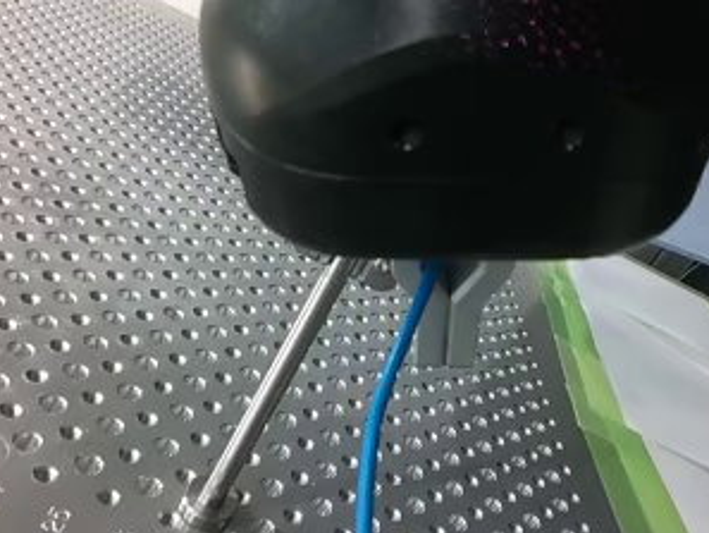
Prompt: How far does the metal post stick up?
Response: 10.0 cm

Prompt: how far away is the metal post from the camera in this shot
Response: 23.7 cm

